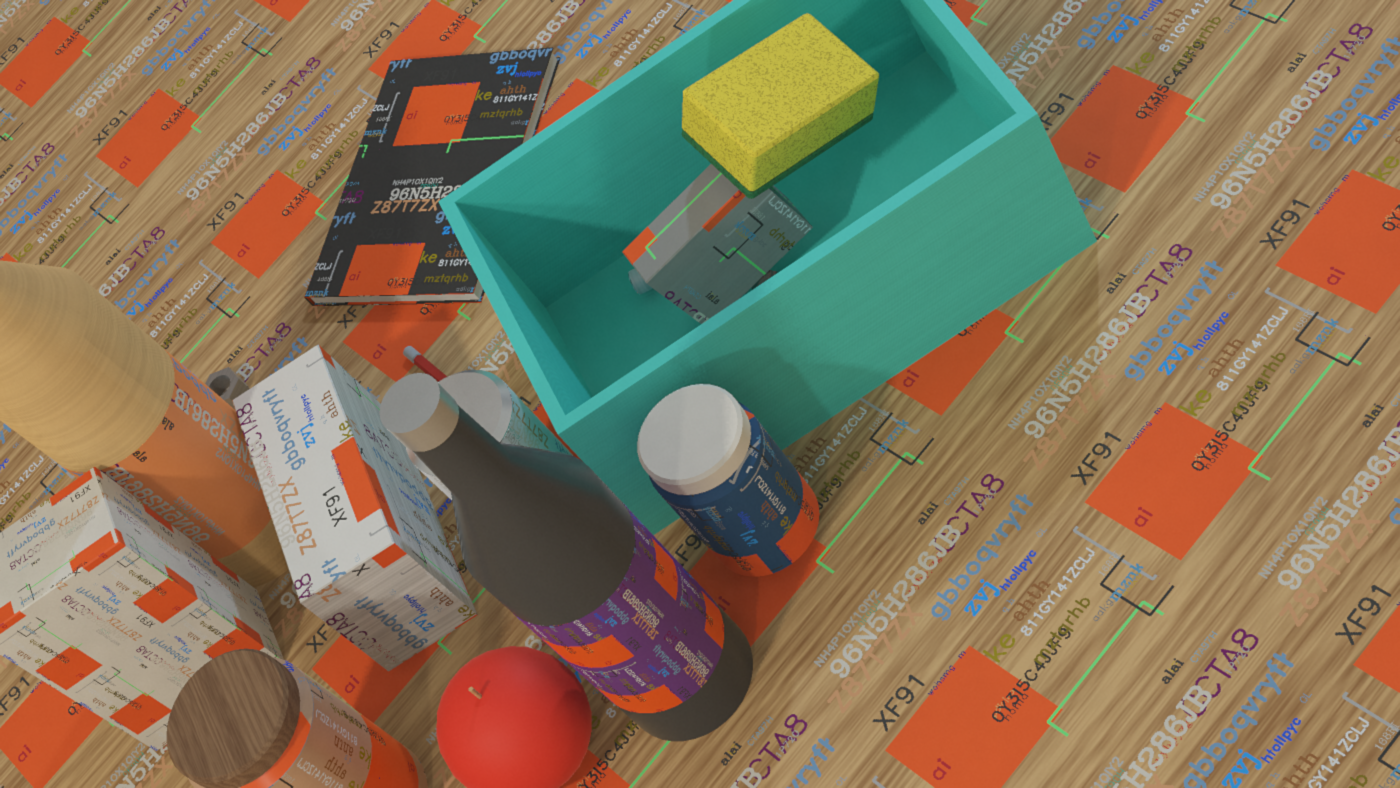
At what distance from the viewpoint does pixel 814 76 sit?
119.3cm

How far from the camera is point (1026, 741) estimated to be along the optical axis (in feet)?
3.518

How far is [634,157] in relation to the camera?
1290 mm

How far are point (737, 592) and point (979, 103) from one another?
12.38 inches

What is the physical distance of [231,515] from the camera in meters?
1.277

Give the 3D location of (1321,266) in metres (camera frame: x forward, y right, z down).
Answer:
(1.140, 0.328, -0.067)

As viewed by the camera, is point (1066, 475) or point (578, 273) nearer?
point (1066, 475)

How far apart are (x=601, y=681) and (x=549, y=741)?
0.168 feet

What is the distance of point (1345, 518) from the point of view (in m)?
1.063

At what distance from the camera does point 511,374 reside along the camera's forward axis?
1335 millimetres

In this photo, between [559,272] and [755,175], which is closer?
[755,175]

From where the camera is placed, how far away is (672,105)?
1273mm

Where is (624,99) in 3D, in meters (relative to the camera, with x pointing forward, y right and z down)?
(1.255, -0.044, -0.171)

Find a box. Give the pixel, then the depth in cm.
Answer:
[119, 605], 119.9 cm

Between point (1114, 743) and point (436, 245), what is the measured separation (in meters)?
0.576

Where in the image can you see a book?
[419,165]

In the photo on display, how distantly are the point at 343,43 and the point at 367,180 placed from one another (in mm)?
153

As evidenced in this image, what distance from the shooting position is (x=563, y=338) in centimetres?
132.8

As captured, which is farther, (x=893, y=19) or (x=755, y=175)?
(x=893, y=19)
